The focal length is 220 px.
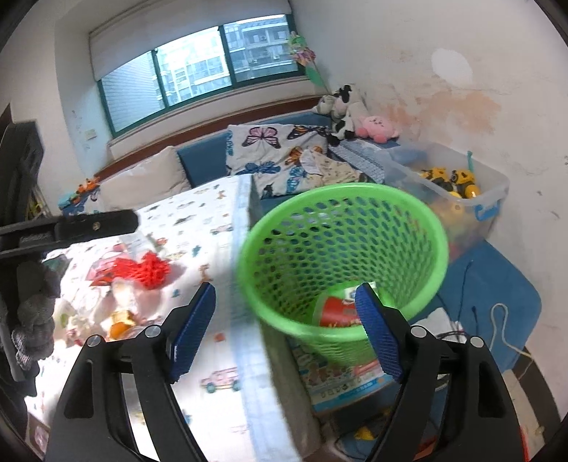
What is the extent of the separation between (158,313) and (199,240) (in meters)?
0.17

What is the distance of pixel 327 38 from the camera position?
44.43 inches

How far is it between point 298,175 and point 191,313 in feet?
3.59

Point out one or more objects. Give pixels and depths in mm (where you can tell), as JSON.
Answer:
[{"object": "red mesh net", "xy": [147, 270]}, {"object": "green mesh basket", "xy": [426, 217]}, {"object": "printed box", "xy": [342, 378], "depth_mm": 356}, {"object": "cable", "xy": [504, 340]}, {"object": "red cup", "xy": [332, 312], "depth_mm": 367}]

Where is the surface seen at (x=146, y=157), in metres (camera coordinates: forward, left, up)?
(1.405, 1.040, 0.549)

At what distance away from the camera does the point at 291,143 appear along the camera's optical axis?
118.8 centimetres

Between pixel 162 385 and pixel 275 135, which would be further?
pixel 275 135

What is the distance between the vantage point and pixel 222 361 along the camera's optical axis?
8.03 inches

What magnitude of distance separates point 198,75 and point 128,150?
3.169 feet

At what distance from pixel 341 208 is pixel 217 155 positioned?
1.09 meters

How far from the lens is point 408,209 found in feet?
0.96

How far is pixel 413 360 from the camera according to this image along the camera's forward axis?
0.06 metres

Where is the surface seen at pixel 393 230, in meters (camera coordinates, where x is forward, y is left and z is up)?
(0.340, -0.181, 0.001)

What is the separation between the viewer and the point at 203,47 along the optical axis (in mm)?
1467

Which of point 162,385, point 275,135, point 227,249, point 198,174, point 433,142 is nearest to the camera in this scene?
point 162,385

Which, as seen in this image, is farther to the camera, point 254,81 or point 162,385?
point 254,81

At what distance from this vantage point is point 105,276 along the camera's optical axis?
0.984 ft

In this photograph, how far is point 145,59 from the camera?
1.38 metres
